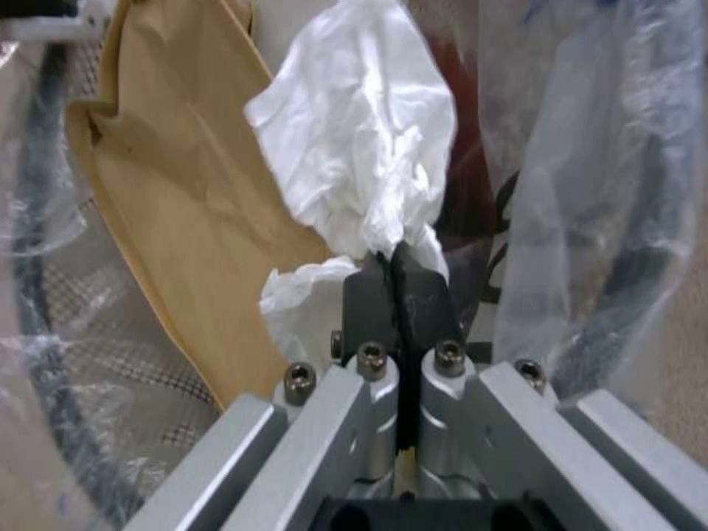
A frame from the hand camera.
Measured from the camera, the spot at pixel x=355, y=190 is 13.9 centimetres away.
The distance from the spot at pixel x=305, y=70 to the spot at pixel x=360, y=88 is 2.2 centimetres.
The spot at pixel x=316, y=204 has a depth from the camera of 14.1 centimetres.
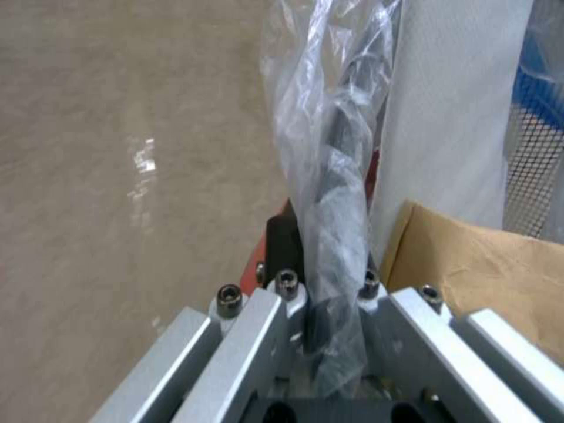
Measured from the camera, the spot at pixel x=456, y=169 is 11.9 centimetres away.
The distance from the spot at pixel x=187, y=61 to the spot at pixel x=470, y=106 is 58.8 centimetres.
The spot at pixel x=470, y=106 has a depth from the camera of 11.2 centimetres.
